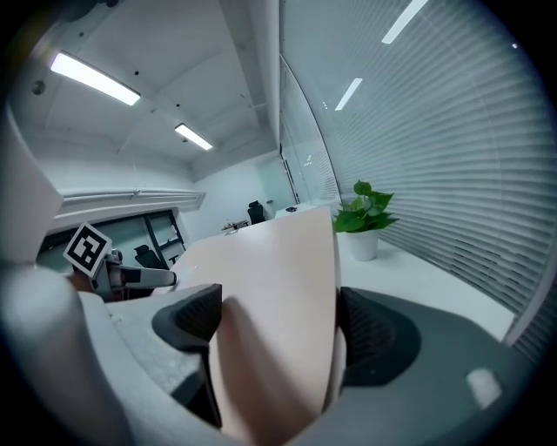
Question: Which of pixel <231, 118> and pixel <395, 272> is at the greater distance from the camera?
Answer: Pixel <231, 118>.

Question: Compare pixel <177, 248> with pixel <359, 123>: which one is closer to the camera?
Answer: Pixel <359, 123>.

Question: farther from camera: pixel <247, 174> or pixel <237, 119>?
Answer: Pixel <247, 174>.

Question: Need depth of pixel <253, 203> from the camera. (in metres)
Answer: 4.11 m.

